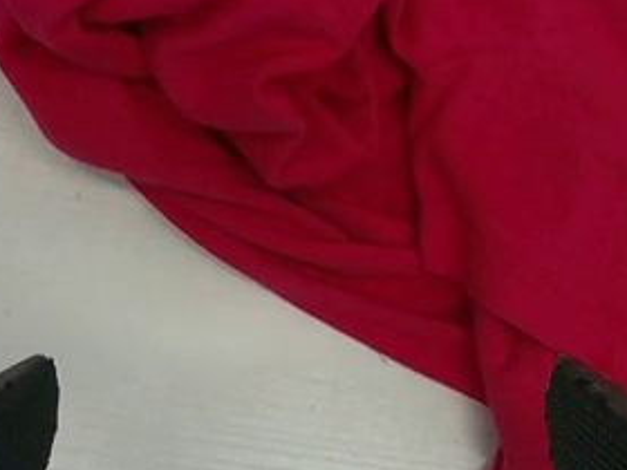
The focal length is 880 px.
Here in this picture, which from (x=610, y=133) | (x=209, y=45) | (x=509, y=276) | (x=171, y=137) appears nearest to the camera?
(x=209, y=45)

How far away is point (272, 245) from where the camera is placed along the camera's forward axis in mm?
308

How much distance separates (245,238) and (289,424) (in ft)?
0.235

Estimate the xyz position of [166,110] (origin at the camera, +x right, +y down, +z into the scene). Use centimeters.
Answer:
(-4.7, -4.0, 28.7)

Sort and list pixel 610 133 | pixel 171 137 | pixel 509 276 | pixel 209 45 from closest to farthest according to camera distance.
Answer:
pixel 209 45 → pixel 171 137 → pixel 509 276 → pixel 610 133

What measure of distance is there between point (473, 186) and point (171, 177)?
106 mm

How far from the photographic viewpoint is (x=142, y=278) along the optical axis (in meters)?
0.316

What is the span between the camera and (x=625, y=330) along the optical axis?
1.102ft

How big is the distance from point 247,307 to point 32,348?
3.05 inches

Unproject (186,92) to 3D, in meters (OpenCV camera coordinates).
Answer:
(-0.038, -0.043, 0.268)

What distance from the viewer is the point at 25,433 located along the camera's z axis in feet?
0.438

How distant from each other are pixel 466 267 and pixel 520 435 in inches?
2.60

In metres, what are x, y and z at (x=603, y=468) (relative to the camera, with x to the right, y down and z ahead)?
(0.039, 0.032, 0.116)

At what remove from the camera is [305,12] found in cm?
25.2

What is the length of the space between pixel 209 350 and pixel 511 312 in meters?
0.110

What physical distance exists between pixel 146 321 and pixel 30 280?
0.043 meters

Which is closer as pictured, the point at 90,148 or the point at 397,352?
the point at 90,148

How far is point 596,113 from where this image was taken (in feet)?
1.117

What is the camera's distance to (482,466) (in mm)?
332

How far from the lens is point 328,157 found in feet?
0.957

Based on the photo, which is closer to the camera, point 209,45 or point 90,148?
point 209,45

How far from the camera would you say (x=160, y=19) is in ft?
0.858

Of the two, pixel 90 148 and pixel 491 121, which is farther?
pixel 491 121
